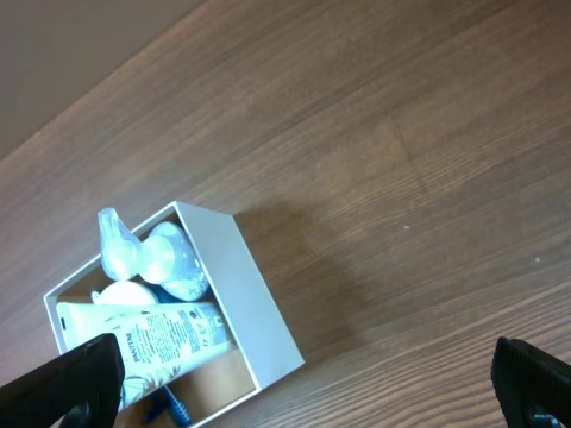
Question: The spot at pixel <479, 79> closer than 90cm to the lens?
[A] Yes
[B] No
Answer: [A]

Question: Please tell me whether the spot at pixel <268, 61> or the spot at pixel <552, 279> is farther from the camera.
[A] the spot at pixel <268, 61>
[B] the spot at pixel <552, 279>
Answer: [A]

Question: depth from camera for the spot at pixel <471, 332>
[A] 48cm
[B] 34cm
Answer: [B]

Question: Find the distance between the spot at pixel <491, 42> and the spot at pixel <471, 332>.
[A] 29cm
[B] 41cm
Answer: [A]

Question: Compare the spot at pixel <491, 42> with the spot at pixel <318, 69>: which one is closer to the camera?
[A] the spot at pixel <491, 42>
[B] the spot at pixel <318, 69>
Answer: [A]

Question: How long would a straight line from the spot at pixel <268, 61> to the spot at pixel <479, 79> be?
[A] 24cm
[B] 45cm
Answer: [A]

